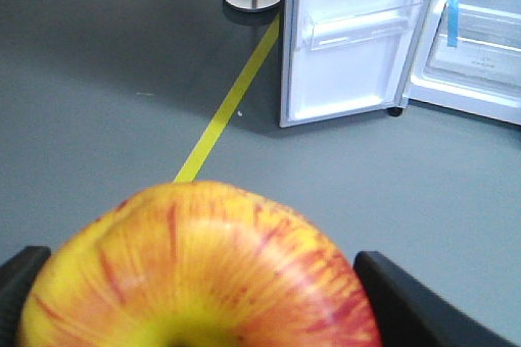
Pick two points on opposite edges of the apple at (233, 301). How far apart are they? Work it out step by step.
Actual span ≈ 6.5 cm
Edge pixels: (26, 301), (367, 301)
Span in pixels = 367 - 26 = 341 px
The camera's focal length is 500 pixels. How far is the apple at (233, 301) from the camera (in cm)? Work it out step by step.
Distance from the camera = focal length · actual span / span in pixels = 500 · 6.5 / 341 = 9.5 cm
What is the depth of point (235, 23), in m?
1.997
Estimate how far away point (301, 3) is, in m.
1.186
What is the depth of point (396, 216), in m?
1.386
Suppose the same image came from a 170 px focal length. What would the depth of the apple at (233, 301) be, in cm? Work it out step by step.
Distance from the camera = focal length · actual span / span in pixels = 170 · 6.5 / 341 = 3.2 cm
